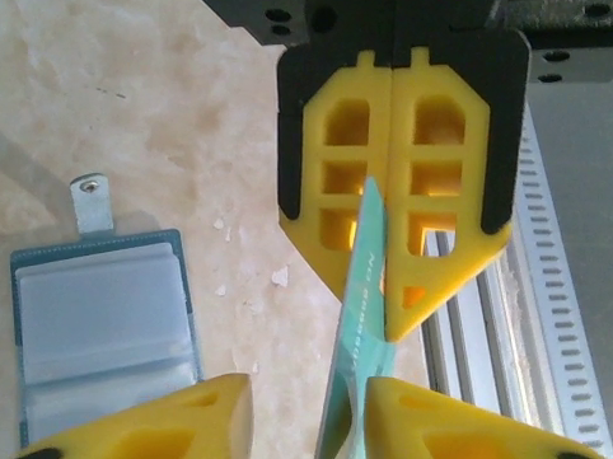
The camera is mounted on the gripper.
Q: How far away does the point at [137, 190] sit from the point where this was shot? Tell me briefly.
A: In this image, the depth of the point at [137, 190] is roughly 34.5 centimeters.
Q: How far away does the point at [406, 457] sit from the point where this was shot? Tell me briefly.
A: In this image, the depth of the point at [406, 457] is roughly 6.5 centimeters.
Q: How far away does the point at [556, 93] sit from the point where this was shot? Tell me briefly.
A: In this image, the depth of the point at [556, 93] is roughly 47.8 centimeters.
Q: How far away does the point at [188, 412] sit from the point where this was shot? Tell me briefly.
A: In this image, the depth of the point at [188, 412] is roughly 7.6 centimeters.
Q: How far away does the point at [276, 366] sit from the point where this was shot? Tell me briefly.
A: In this image, the depth of the point at [276, 366] is roughly 33.1 centimeters.
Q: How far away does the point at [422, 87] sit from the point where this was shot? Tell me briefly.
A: In this image, the depth of the point at [422, 87] is roughly 10.0 centimeters.
